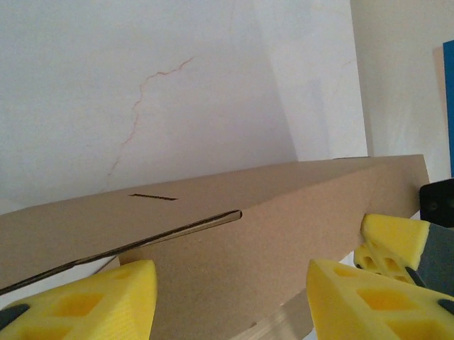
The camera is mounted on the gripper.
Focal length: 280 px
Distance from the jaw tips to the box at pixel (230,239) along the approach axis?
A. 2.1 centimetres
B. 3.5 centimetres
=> A.
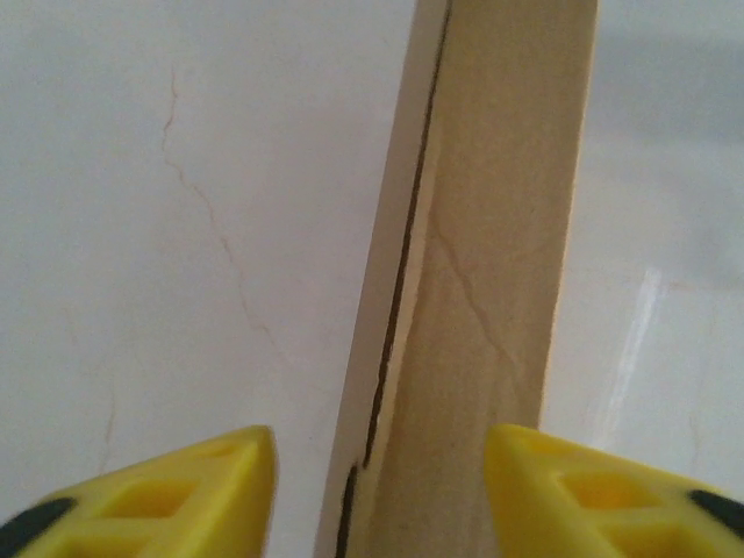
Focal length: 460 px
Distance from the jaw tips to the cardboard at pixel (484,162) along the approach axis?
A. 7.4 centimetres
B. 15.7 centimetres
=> A.
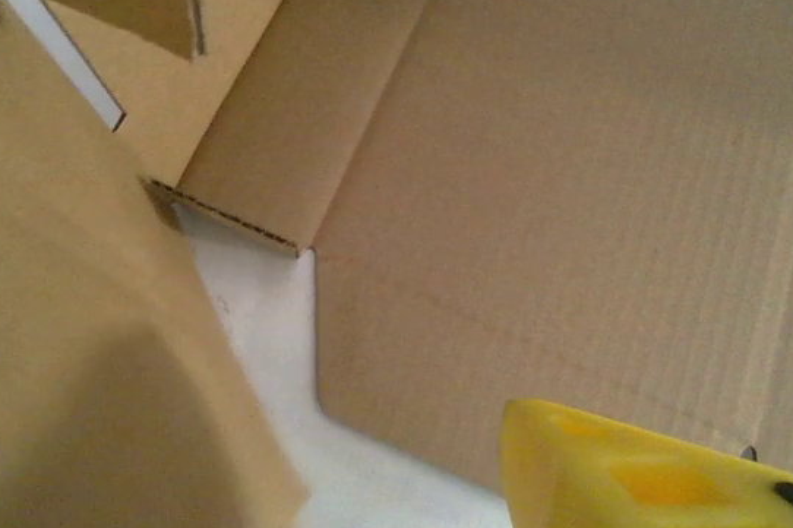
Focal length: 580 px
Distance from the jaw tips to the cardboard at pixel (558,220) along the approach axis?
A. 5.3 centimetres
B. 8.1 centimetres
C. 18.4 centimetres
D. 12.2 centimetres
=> D.
